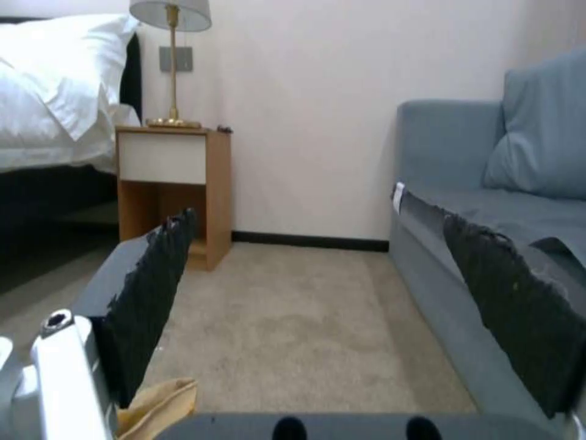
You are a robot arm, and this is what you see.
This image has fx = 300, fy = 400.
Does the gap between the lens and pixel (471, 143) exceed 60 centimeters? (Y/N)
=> Y
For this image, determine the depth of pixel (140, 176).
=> approx. 119.7 centimeters
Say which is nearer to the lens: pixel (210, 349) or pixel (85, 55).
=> pixel (210, 349)
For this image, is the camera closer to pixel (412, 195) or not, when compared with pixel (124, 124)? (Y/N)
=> Y
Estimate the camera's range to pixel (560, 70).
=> approx. 105.8 centimeters
